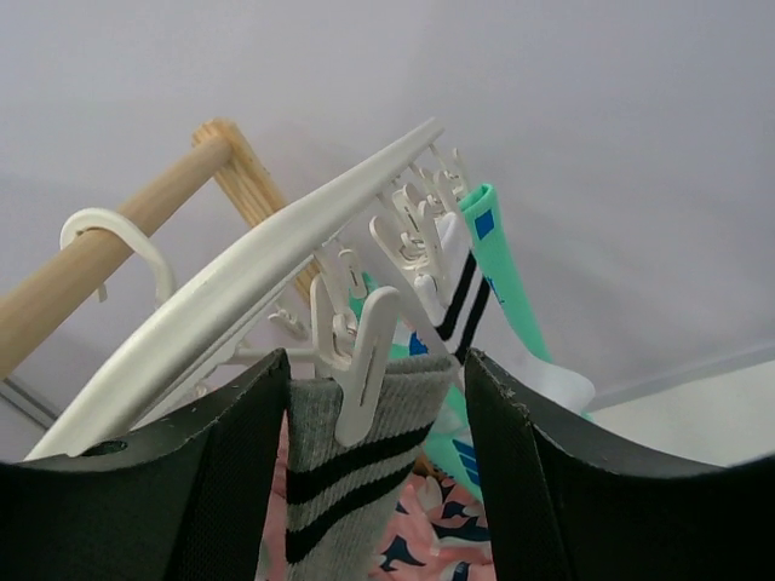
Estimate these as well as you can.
How far sideways must you move the gripper to be aligned with the white clip at x=363, y=357?
Answer:
0.3 cm to the left
Where along the depth axis is the white clip at x=363, y=357, counting from the camera?
Answer:
approx. 14.2 cm
